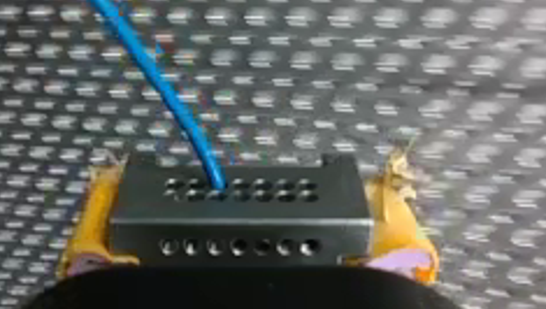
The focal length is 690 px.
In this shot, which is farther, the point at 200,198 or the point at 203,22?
the point at 203,22

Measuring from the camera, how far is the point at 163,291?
0.082 metres

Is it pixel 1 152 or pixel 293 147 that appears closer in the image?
pixel 293 147

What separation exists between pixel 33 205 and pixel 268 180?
0.328m

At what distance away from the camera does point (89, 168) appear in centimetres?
39.2

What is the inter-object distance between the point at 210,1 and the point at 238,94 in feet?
0.155

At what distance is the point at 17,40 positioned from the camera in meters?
0.372

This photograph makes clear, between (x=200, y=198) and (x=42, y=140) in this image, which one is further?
(x=42, y=140)

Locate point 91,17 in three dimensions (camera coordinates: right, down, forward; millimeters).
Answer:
(-93, -70, 353)

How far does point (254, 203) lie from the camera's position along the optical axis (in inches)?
4.64

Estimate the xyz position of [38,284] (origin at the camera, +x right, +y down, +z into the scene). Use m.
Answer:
(-0.152, 0.084, 0.443)

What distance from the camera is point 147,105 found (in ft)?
1.195

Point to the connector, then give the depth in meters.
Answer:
[233,235], 0.114 meters

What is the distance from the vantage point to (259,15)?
32.5 centimetres

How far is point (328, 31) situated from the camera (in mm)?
319

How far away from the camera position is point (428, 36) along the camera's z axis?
307mm

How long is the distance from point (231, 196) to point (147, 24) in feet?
0.798

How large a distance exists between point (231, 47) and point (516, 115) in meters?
0.134
